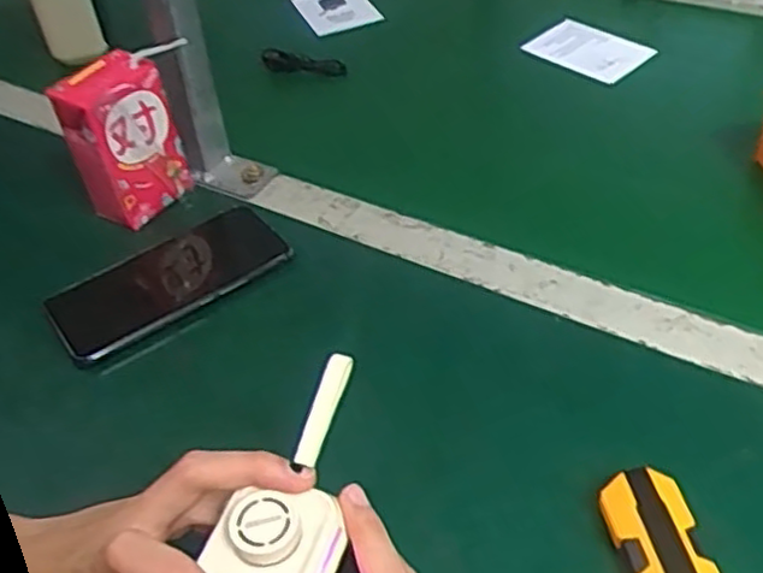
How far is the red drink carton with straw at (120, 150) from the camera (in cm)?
58.6
